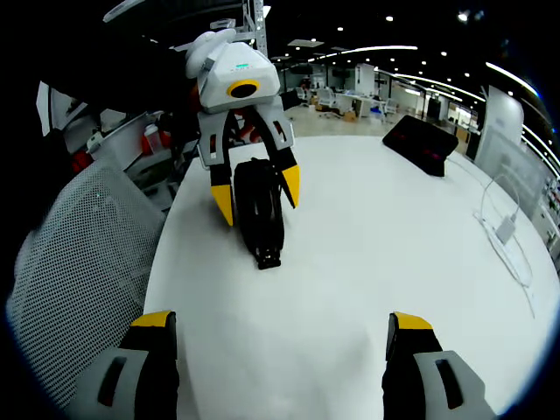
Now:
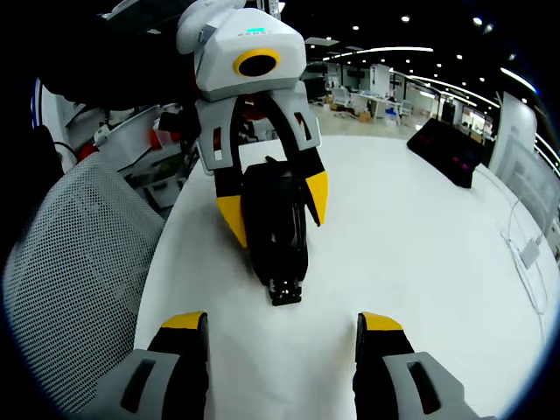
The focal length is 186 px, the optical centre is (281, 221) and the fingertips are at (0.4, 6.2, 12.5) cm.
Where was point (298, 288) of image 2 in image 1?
[277, 253]
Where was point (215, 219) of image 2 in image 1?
[210, 207]
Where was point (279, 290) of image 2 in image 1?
[263, 255]
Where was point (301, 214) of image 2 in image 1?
[276, 195]
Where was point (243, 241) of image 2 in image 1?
[230, 220]
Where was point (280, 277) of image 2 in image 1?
[263, 246]
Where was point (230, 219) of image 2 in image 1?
[222, 204]
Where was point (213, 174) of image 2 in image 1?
[209, 169]
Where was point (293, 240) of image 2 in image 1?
[271, 214]
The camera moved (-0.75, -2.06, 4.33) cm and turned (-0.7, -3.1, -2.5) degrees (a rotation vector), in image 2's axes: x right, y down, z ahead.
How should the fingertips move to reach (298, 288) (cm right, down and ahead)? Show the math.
Same point in image 1: (277, 253)
Lens distortion: too large to triangulate
Depth by eye ≈ 14.0 cm
Right of the camera ≈ 1.4 cm
Down from the camera ≈ 5.3 cm
Offset = (right, down, depth) - fingertips = (1.4, 5.3, 14.0) - (0.4, 6.2, 12.5) = (1.0, -0.9, 1.5) cm
Would closing now pinch that exact spot? maybe
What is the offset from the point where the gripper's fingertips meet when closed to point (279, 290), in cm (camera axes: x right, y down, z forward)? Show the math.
Same point in image 1: (263, 255)
Lens distortion: small
Corrected for the turn = (263, 255) rotated by (0.7, 3.1, 2.5) degrees = (272, 252)
Disparity in y = 252 - 290 = -38 px
Pixels from centre = 252 - 221 = 31 px
Depth = (focal length * move down - pixels from centre * move ahead) / disparity = (186 * (-2.06) - 31 * 4.33) / (-38) = (-383.16 - 134.23) / (-38) = -517.39 / (-38) = 13.6 cm
Right of the camera ≈ -0.1 cm
Down from the camera ≈ 5.2 cm
Offset = (right, down, depth) - fingertips = (-0.1, 5.2, 13.6) - (0.4, 6.2, 12.5) = (-0.5, -1.0, 1.1) cm
Would closing now pinch that exact spot? maybe
